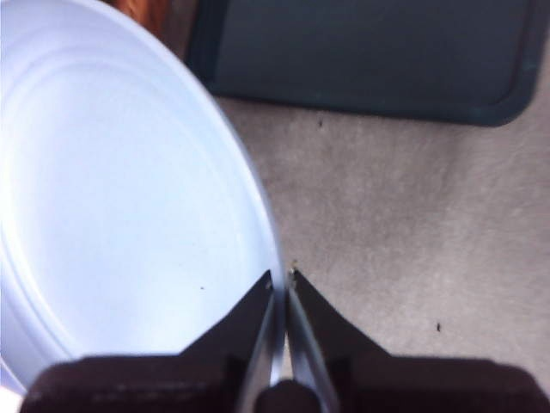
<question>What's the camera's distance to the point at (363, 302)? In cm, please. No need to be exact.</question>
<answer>27</answer>
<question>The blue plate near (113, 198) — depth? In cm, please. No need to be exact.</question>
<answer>17</answer>
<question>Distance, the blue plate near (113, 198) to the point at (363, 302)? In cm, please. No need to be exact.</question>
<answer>18</answer>
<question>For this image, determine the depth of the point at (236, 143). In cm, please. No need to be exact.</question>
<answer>11</answer>
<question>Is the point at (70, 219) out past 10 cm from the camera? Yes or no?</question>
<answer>Yes</answer>
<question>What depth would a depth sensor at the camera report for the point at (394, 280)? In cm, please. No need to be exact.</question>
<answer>27</answer>
